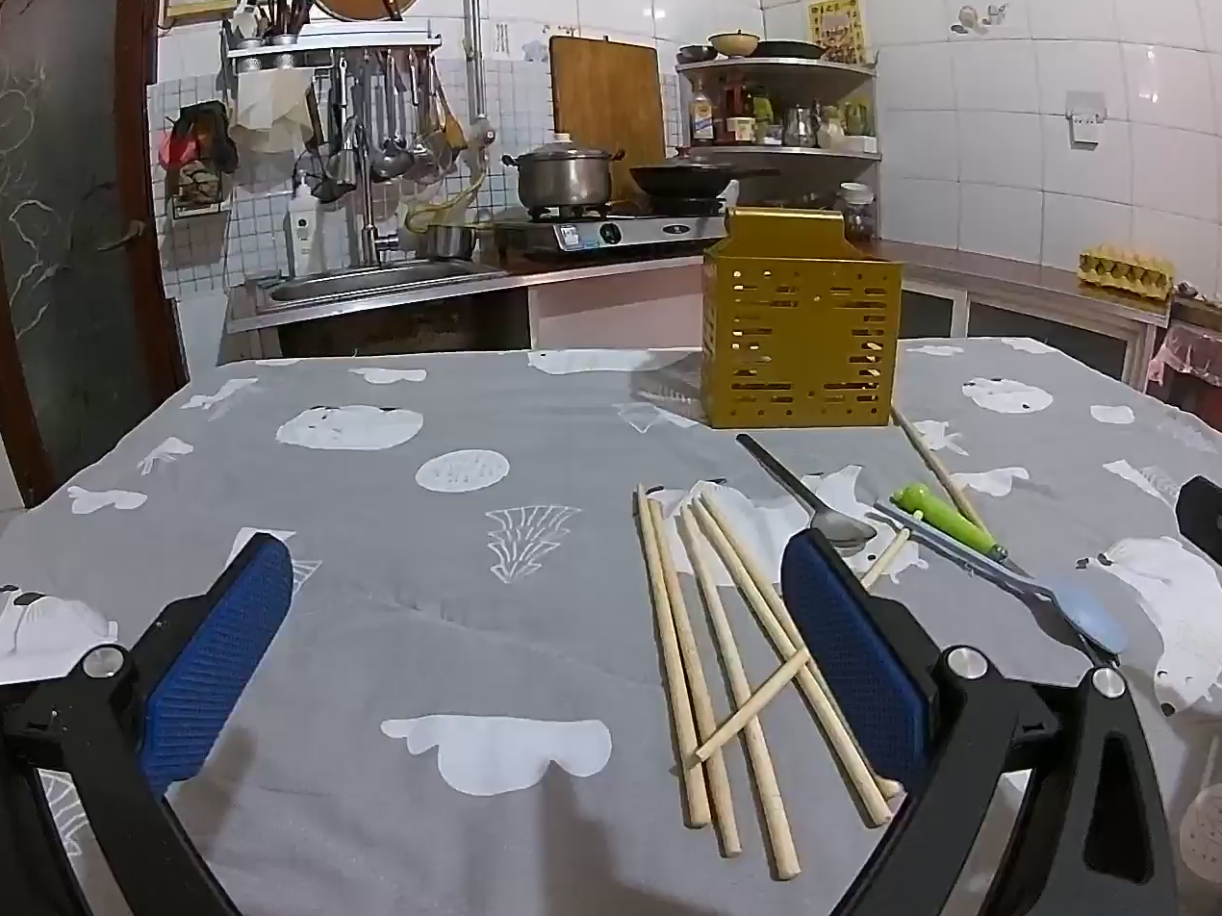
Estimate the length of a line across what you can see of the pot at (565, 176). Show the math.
Real size ≈ 23.7 cm
Edge pixels: (517, 180), (610, 177)
Size in pixels = √((610 - 517)² + (180 - 177)²) = 93 px
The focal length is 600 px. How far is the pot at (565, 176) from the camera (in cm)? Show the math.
Distance = focal length × real size / size in pixels = 600 × 23.7 / 93 = 152.9 cm
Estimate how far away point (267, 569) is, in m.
0.095
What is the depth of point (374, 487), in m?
0.365
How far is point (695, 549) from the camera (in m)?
0.288
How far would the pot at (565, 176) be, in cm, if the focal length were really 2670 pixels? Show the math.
Distance = focal length × real size / size in pixels = 2670 × 23.7 / 93 = 680.4 cm
